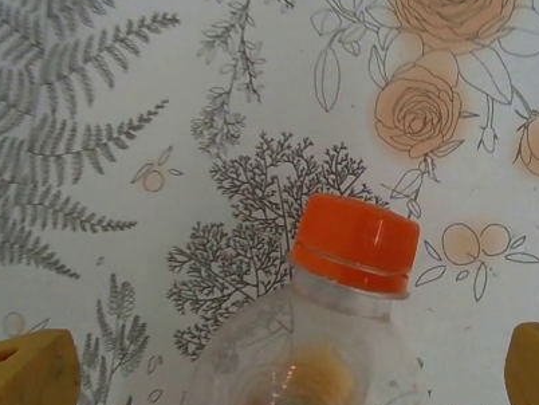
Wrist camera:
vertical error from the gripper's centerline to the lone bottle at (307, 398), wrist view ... 2.5 in down.
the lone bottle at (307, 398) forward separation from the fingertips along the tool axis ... 1.7 in.
